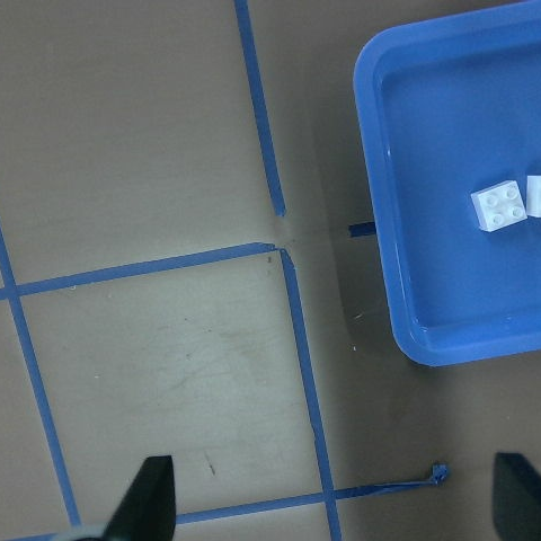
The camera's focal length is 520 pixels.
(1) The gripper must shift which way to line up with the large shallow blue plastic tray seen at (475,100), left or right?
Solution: Right, I think.
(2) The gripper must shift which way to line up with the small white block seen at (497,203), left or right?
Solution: Right, I think.
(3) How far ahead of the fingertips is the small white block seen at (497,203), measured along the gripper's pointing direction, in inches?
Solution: About 10.5 in along the axis.
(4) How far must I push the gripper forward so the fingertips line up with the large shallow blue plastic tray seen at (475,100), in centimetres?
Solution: 28.0 cm in the pointing direction.
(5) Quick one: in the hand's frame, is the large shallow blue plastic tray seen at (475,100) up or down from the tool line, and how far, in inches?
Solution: You'd move 6.5 in up.
